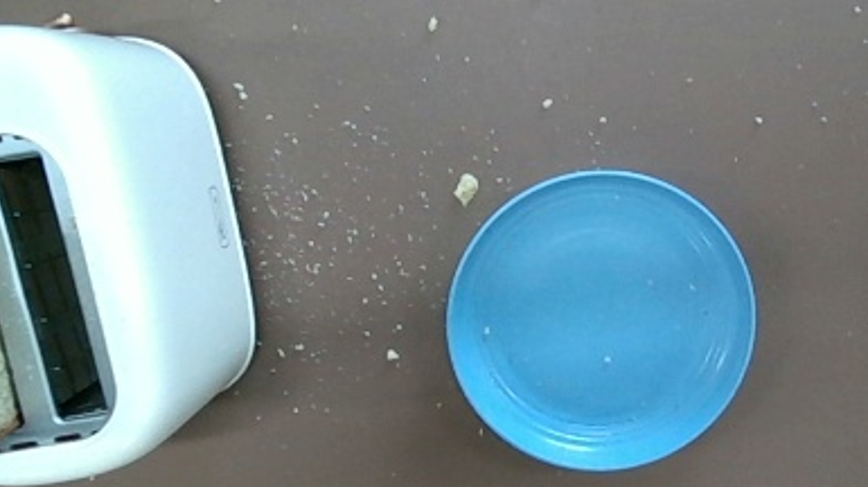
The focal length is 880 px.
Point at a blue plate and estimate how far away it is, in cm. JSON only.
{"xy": [600, 303], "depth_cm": 57.6}
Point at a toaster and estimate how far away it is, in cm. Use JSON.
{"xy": [75, 145], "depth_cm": 39.9}
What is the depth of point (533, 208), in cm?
55.5
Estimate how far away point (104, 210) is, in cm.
40.6
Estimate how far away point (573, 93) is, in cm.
55.8
